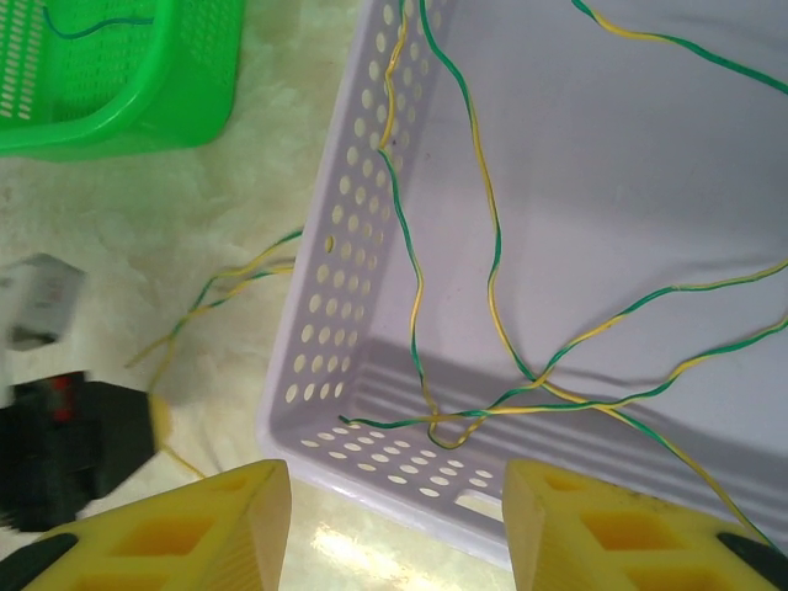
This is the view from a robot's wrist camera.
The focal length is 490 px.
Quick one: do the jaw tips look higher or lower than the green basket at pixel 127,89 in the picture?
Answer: lower
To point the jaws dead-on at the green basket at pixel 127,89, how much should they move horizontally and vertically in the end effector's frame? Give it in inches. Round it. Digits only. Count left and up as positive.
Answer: [+6, +2]
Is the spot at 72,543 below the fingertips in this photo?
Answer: yes
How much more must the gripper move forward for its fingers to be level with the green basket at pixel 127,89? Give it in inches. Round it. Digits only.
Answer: 8
